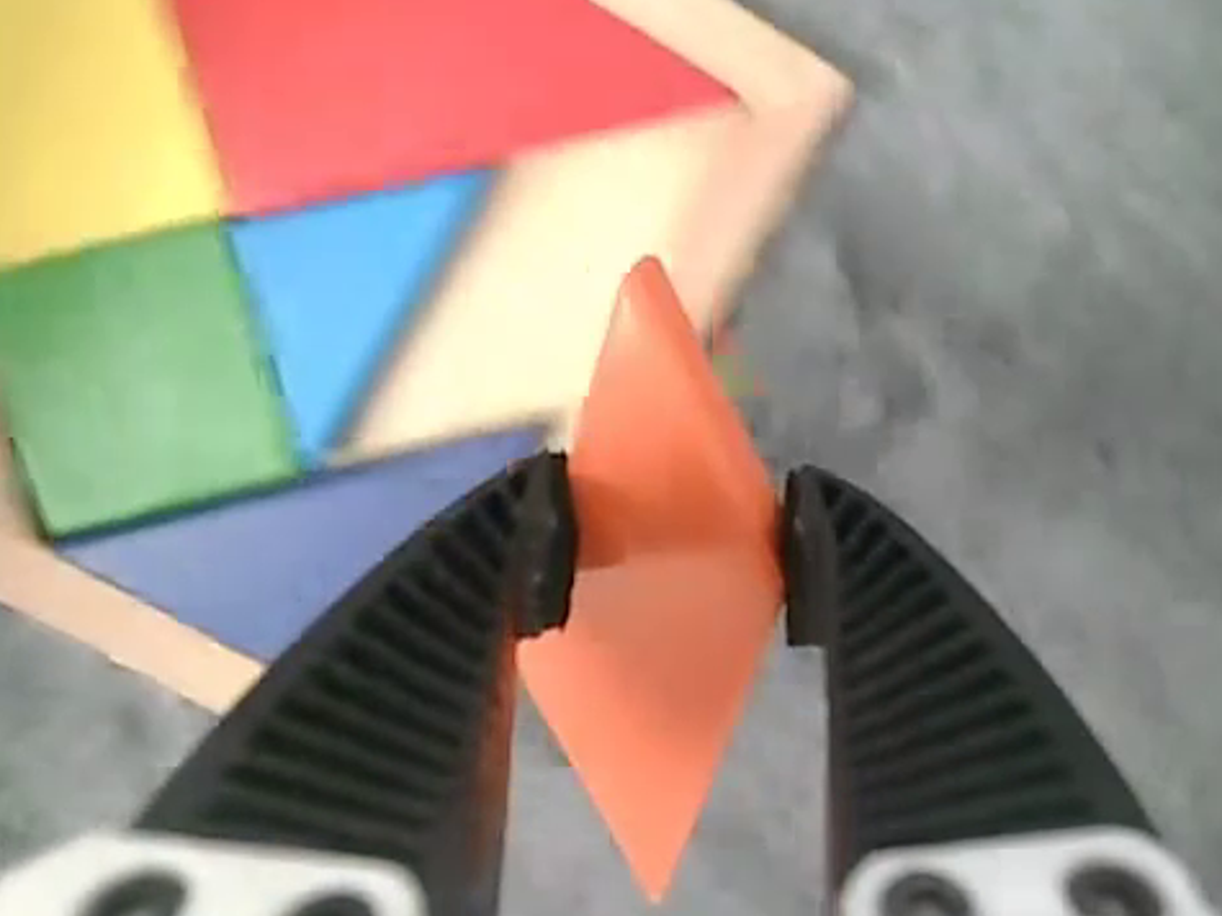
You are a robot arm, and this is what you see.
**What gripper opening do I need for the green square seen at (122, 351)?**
Something like 34 millimetres.

